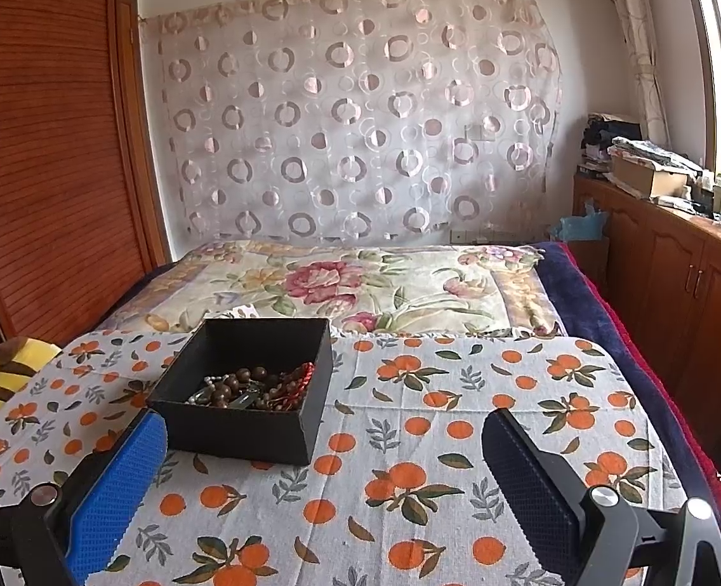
Identify the one closer to the camera: the surface at column 593, row 514 or the cloth seen at column 390, row 512.

surface at column 593, row 514

Estimate the distance from the camera to the box seen at column 244, row 435. (Unit: cm)

25.8

What's the camera depth reading for the surface at column 314, row 534? (Unit: cm)

21.6

Okay, the surface at column 303, row 53 versus the surface at column 363, row 320: which one's closer to the camera?

surface at column 363, row 320

What's the distance to the surface at column 485, row 206 from the camera position? (Unit: cm)

204.3

I want to know how far the surface at column 363, row 320 is from the box seen at column 244, row 435. (Unit: cm)

75.8

I need the actual distance from the cloth seen at column 390, row 512 to the surface at column 485, row 206, not the on-screen one. (Unit: cm)

202.8

Work out how much farther the surface at column 96, row 136 lies from the camera than the surface at column 522, row 567 does. (Unit: cm)

82.1

